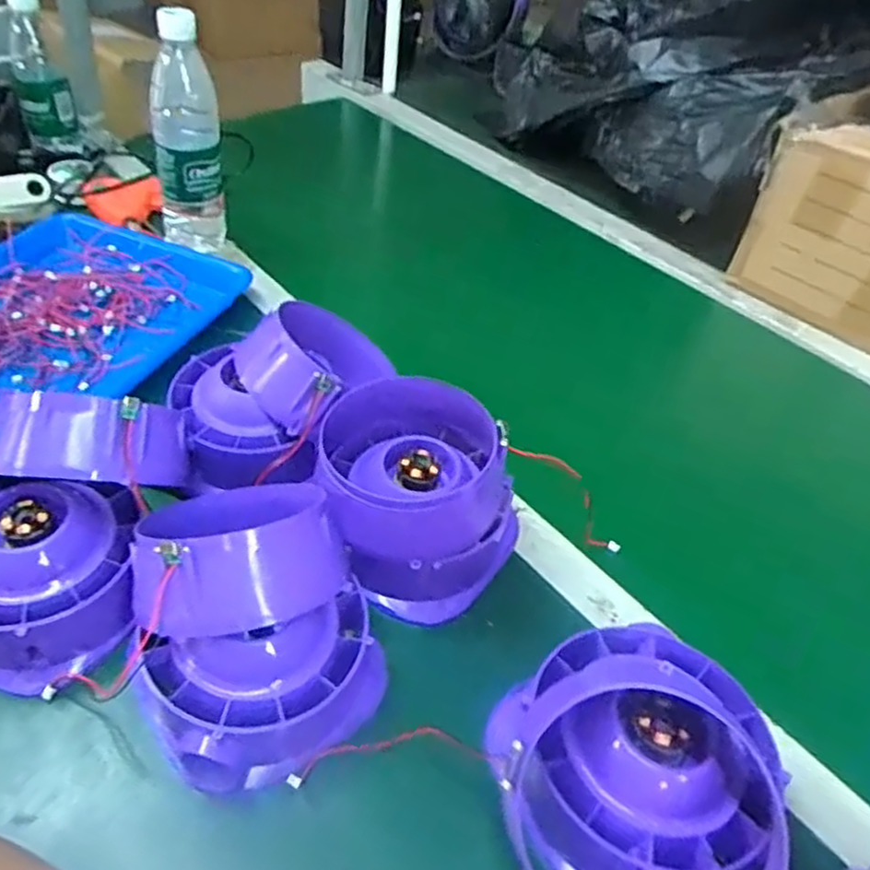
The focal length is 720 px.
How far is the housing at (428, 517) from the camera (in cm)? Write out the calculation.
Endpoints: (415, 376), (415, 625)
Real span ~ 17.1 cm
Apparent span = 625 - 376 = 249 px
Distance from the camera = focal length * real span / apparent span = 720 * 17.1 / 249 = 49.4 cm
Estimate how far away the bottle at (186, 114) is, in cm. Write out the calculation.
Endpoints: (177, 6), (194, 249)
Real span ~ 24.3 cm
Apparent span = sqrt((194 - 177)**2 + (249 - 6)**2) = 244 px
Distance from the camera = focal length * real span / apparent span = 720 * 24.3 / 244 = 71.7 cm
